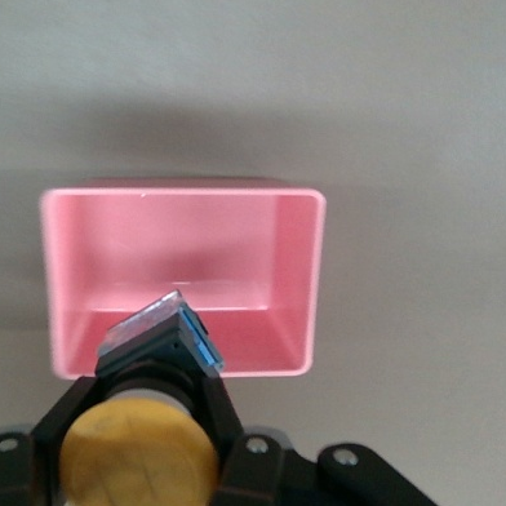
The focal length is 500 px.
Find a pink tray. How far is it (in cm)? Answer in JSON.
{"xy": [231, 242], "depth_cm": 33.5}
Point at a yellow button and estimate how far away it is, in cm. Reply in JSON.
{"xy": [137, 464], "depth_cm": 11.8}
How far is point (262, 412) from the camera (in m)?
0.372
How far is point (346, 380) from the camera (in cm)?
36.9
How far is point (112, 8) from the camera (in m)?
0.296
